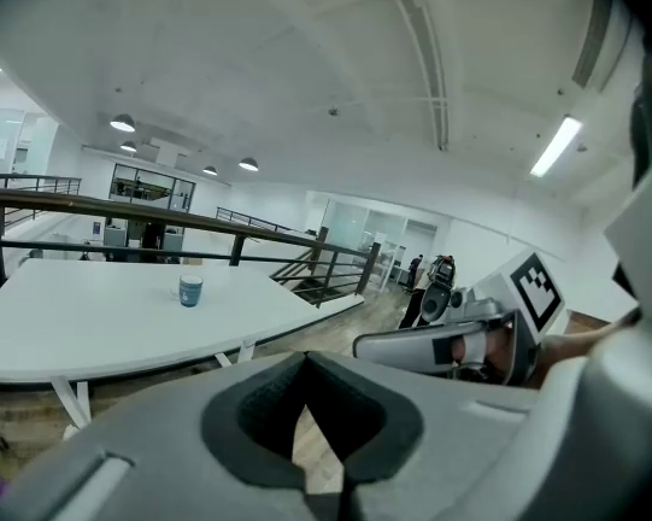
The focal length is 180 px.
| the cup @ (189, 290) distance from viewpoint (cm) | 48.3 |
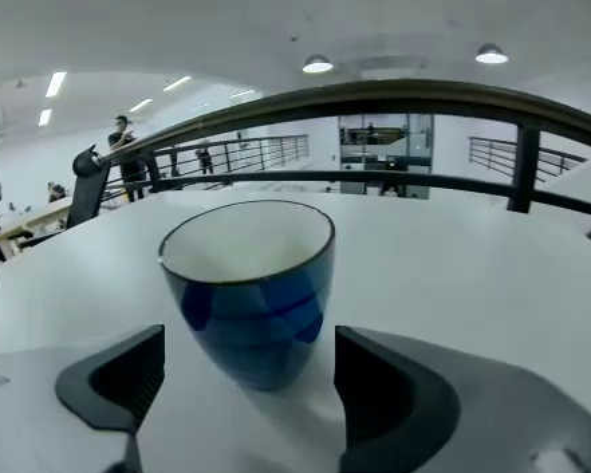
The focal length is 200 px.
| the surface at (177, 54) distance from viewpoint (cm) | 190.7 |
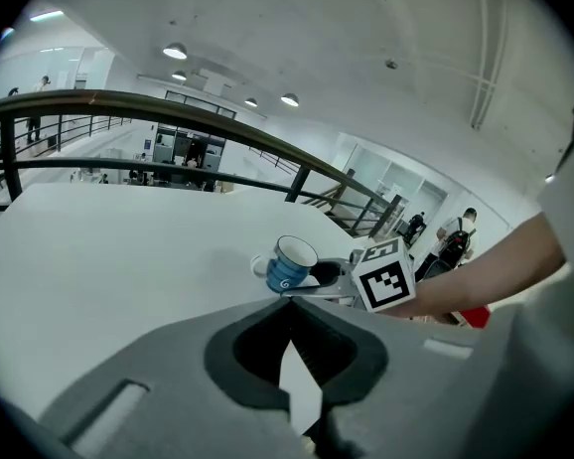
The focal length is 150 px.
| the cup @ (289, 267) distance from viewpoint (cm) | 23.6 |
